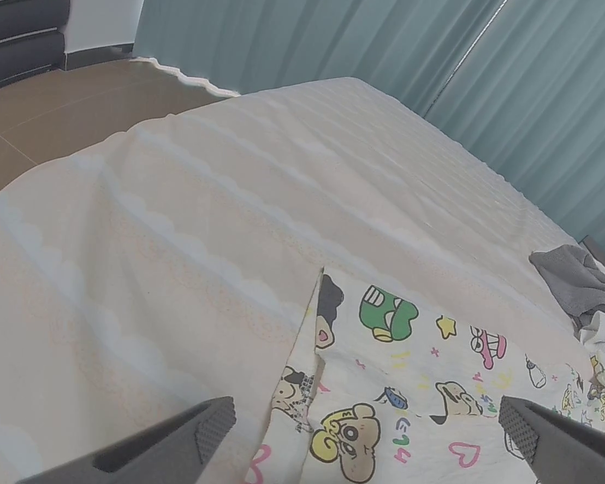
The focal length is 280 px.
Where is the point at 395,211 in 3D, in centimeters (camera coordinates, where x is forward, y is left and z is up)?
(33.6, -11.4, 3.9)

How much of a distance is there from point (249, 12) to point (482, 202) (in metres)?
1.427

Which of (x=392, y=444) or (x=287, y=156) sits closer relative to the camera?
(x=392, y=444)

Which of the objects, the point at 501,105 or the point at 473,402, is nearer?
the point at 473,402

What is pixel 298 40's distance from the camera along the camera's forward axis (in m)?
1.223

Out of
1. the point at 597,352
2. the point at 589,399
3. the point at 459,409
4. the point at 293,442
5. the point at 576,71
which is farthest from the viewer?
the point at 576,71

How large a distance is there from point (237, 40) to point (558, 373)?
175.8 centimetres

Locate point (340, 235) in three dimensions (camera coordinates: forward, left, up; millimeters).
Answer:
(259, -35, 6)

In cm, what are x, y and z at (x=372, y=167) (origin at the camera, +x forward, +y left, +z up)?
(41.1, -10.2, 11.3)

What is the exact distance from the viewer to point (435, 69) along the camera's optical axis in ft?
3.476

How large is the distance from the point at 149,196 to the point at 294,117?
301 mm

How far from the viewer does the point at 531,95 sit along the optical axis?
93.0 centimetres

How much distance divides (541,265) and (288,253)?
52.1cm

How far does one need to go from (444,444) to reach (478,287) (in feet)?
0.678

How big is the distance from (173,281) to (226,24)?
1.644 metres

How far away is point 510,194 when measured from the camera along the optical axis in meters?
0.801

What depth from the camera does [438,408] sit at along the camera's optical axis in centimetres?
15.6

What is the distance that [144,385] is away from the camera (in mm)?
119

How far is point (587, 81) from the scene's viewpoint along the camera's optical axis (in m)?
0.764

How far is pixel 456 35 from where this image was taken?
944mm

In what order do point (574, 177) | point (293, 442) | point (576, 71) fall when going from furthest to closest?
point (574, 177) > point (576, 71) > point (293, 442)

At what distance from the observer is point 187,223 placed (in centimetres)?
20.2

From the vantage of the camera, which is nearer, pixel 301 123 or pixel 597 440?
pixel 597 440
